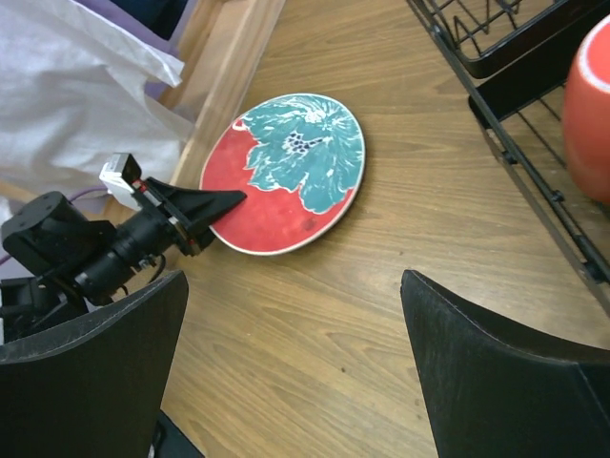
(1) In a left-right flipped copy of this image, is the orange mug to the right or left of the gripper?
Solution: left
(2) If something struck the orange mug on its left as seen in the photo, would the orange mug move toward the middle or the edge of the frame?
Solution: the edge
